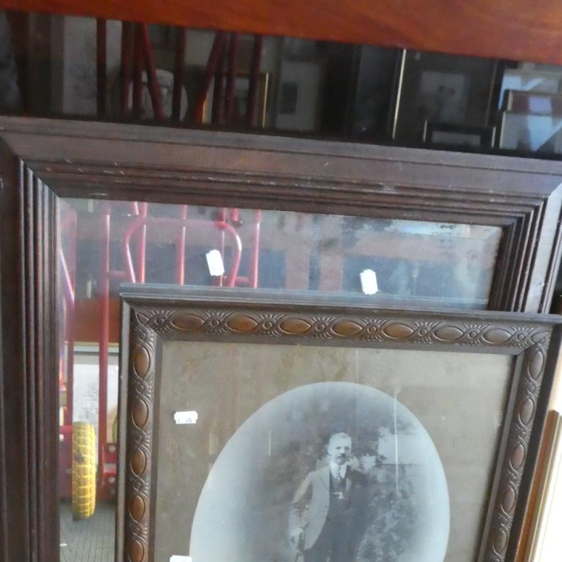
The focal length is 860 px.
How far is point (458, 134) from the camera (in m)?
0.93
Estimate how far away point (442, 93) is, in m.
0.92
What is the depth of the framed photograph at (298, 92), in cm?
89.6
